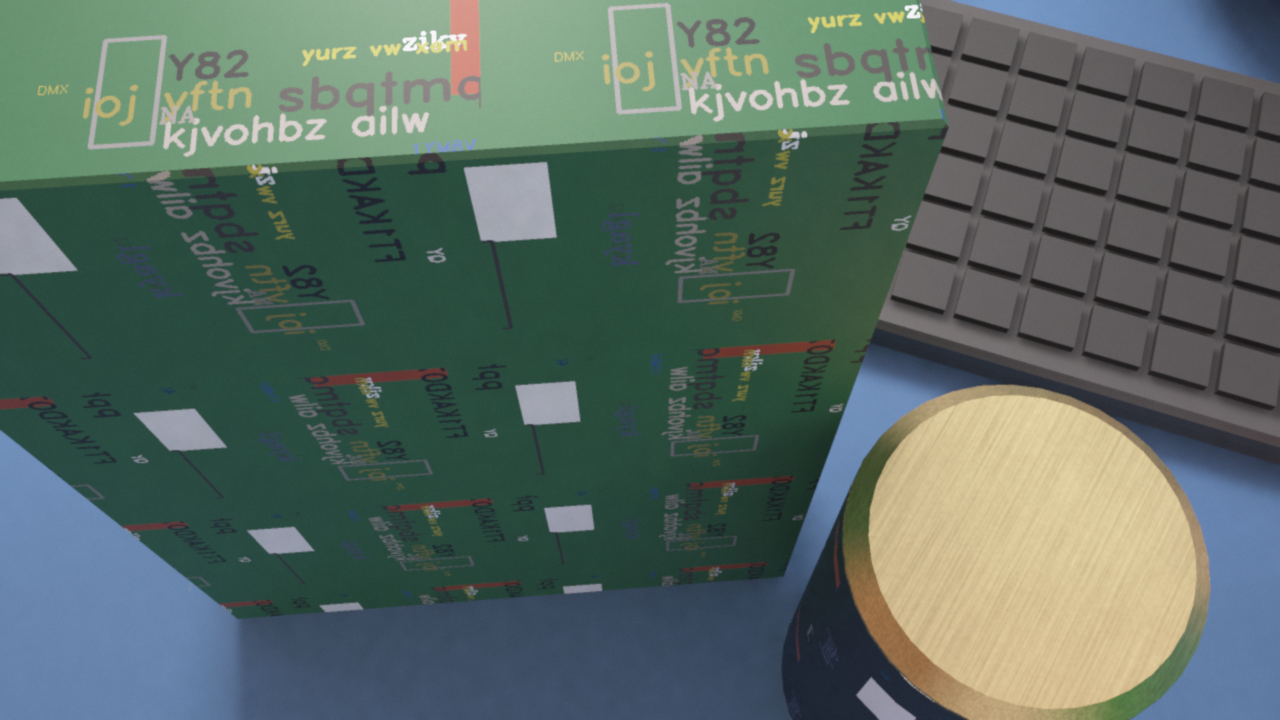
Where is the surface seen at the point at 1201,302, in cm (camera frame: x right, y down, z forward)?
(16.5, -1.7, 35.8)

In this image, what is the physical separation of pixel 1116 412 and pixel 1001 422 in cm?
14.7

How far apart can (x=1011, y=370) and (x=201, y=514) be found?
22.6 centimetres

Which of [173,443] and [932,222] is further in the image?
[932,222]

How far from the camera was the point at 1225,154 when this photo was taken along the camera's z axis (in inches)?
14.98

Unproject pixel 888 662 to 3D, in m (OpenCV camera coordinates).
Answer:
(0.044, 0.053, 0.214)

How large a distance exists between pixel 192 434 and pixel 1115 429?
0.557 ft

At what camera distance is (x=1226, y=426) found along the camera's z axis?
13.58 inches

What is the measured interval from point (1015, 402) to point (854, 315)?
5.0cm

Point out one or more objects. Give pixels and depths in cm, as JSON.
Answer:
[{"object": "can", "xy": [1001, 571], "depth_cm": 21.6}]

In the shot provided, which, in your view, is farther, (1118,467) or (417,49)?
(1118,467)

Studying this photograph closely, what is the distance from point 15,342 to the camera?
185 millimetres

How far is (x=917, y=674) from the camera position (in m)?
0.211

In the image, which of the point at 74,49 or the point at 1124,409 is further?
the point at 1124,409

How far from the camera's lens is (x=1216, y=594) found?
1.107ft

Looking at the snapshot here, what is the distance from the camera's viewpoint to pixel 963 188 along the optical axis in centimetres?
37.6

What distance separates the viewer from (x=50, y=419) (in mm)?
210

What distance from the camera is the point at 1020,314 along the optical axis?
0.360 metres
